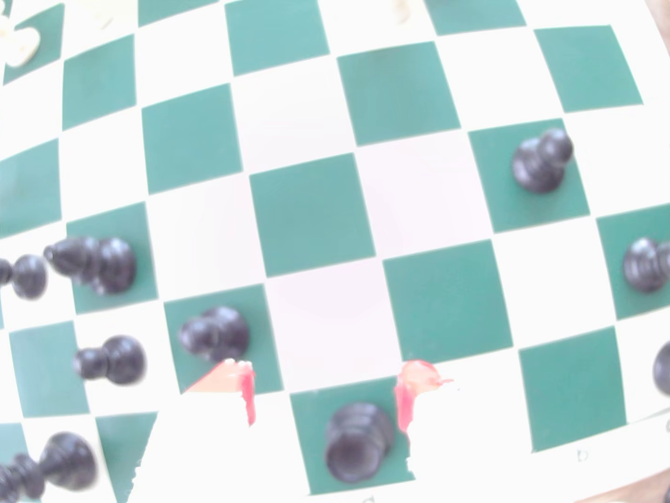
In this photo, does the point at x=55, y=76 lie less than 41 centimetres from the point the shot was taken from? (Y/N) Y
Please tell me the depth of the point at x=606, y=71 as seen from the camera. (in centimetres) The camera is 17.4 centimetres from the point at x=606, y=71.
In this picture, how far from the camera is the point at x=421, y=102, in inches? Its depth is about 7.0 inches.
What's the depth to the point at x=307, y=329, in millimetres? Roughly 175 millimetres.
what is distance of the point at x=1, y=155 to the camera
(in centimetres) Depth: 19.3 centimetres.
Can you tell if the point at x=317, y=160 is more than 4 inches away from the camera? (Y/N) Y
